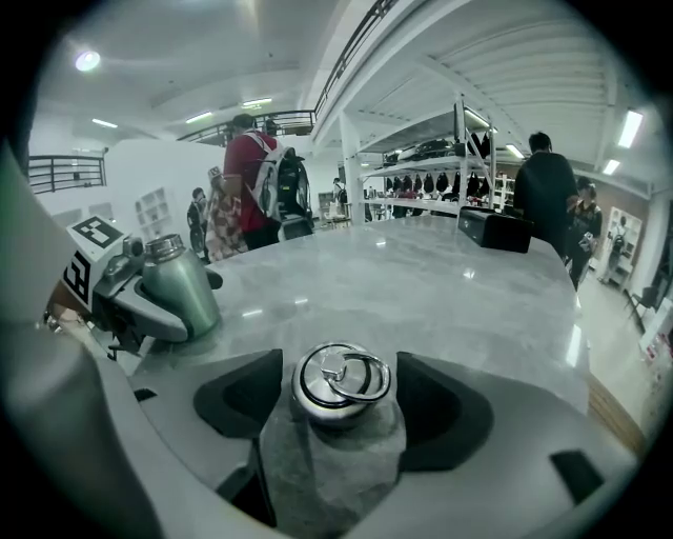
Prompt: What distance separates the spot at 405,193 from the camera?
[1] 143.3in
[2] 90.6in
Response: 2

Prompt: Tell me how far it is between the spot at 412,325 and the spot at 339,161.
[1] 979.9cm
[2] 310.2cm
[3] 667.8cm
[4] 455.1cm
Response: 3

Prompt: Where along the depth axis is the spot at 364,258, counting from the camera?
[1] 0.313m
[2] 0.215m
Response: 1

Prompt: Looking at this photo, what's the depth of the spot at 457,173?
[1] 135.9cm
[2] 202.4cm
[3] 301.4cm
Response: 1

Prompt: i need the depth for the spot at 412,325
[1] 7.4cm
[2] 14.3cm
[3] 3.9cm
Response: 2

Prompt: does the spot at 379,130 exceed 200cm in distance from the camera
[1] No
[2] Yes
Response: 2

